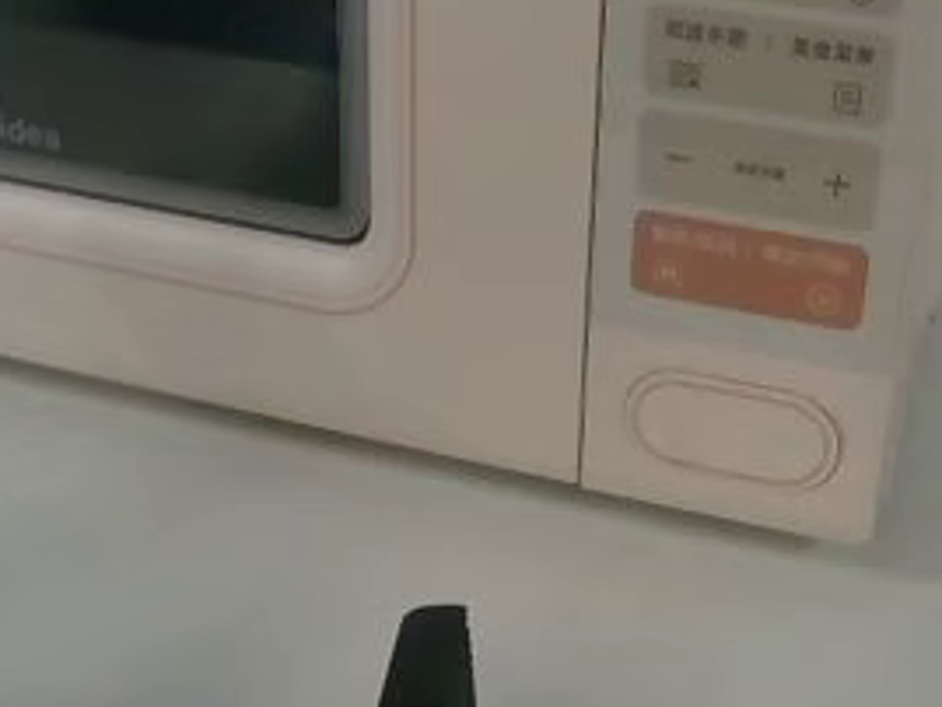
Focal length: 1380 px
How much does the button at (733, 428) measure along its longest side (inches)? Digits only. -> 2.2
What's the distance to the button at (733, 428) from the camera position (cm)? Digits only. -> 36.1
